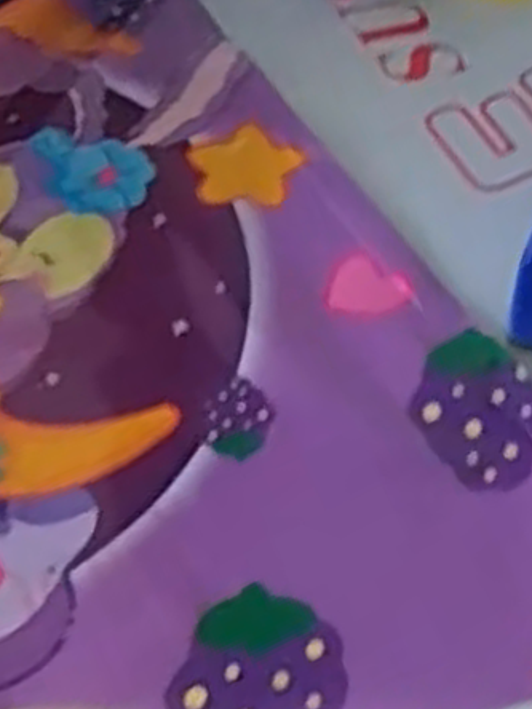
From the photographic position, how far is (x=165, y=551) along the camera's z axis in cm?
53.1

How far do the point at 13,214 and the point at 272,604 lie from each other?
263 mm

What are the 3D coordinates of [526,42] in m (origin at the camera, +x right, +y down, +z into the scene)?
(0.152, -0.183, 0.685)

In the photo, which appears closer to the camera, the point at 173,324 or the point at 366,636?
the point at 366,636

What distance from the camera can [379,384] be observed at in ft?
1.87

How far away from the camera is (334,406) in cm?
56.9

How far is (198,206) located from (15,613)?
0.23 meters

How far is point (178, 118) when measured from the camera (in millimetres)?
675

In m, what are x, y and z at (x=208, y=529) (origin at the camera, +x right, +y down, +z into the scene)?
(-0.025, 0.078, 0.535)

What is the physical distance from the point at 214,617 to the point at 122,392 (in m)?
0.13

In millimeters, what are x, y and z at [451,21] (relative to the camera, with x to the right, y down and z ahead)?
(110, -197, 698)

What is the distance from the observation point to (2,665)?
512 millimetres

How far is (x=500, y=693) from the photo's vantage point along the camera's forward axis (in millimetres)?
483

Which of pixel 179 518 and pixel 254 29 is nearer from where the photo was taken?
pixel 179 518

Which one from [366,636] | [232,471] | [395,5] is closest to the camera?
[366,636]

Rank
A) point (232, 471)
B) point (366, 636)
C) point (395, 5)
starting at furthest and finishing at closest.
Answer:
point (395, 5) → point (232, 471) → point (366, 636)

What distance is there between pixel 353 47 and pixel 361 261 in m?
0.17

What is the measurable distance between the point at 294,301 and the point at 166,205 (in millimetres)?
94

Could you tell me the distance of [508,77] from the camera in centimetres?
67.9

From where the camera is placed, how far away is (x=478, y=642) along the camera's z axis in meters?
0.50

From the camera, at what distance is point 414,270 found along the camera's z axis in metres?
0.60

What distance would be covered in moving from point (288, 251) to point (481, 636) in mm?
227

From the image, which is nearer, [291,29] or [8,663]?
[8,663]
